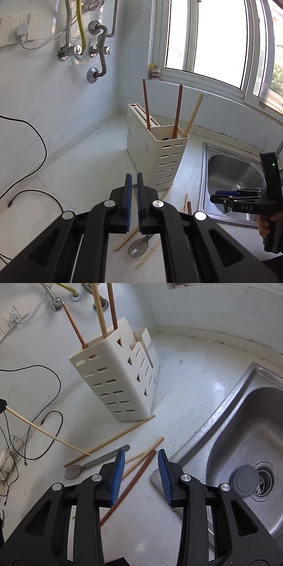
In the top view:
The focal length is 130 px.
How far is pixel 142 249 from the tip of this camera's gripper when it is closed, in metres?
0.192

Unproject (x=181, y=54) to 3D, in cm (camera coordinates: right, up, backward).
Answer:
(21.4, 45.4, -57.2)

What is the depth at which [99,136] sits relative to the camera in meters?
0.544

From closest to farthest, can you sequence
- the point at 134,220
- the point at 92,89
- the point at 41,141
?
the point at 134,220 → the point at 41,141 → the point at 92,89

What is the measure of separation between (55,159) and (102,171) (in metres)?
0.184

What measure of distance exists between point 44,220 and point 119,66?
0.716 meters

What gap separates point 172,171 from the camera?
1.018 ft

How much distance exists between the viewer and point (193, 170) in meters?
0.425

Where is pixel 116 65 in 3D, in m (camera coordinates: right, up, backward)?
(-0.122, 0.378, -0.582)

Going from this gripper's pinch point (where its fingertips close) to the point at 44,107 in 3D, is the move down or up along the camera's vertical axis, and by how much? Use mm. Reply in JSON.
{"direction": "up", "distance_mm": 143}

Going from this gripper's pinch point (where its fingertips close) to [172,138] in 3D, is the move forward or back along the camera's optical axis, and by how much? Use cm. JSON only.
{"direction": "forward", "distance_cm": 17.8}

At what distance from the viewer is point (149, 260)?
7.46 inches

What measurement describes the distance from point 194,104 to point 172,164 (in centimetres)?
41.4

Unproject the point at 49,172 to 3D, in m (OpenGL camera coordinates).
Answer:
(-0.296, -0.097, -0.350)

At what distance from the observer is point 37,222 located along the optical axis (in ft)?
0.678

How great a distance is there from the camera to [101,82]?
0.530m

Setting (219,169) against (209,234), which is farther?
(219,169)

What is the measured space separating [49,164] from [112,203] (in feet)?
1.362

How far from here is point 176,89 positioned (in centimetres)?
58.7

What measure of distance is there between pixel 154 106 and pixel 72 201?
56.3cm

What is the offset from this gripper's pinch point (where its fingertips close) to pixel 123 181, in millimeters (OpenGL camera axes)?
(-43, -74, -235)

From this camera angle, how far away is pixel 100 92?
1.801 ft

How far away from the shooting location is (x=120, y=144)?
50.9cm

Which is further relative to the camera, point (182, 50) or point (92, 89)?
point (182, 50)

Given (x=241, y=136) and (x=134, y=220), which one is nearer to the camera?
(x=134, y=220)

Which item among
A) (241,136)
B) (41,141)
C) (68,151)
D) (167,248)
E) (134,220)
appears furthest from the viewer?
(241,136)

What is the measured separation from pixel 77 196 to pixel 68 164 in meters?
0.134
